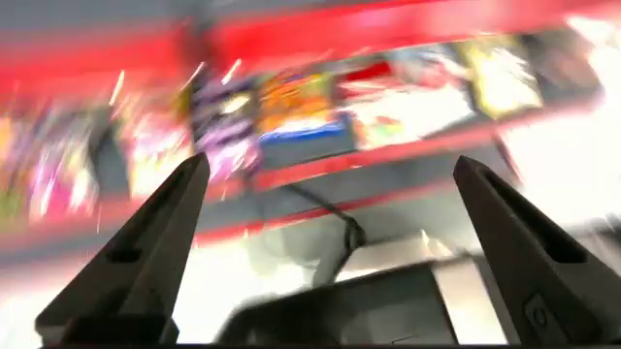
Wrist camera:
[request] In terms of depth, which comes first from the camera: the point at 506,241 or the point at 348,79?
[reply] The nearer to the camera, of the point at 506,241 and the point at 348,79, is the point at 506,241.
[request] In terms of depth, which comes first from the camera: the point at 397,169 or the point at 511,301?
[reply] The nearer to the camera, of the point at 397,169 and the point at 511,301, is the point at 511,301.
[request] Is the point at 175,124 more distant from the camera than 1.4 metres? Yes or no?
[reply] no
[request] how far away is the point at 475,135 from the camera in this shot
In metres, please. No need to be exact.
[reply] The point at 475,135 is at a depth of 0.67 metres.
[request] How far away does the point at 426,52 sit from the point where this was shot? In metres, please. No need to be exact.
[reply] The point at 426,52 has a depth from the camera of 0.65 metres.
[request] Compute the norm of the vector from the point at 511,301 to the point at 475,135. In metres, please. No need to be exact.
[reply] The estimated distance from the point at 475,135 to the point at 511,301 is 0.66 metres.
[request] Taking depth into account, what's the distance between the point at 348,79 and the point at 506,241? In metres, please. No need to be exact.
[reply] The point at 348,79 and the point at 506,241 sit about 0.58 metres from each other.
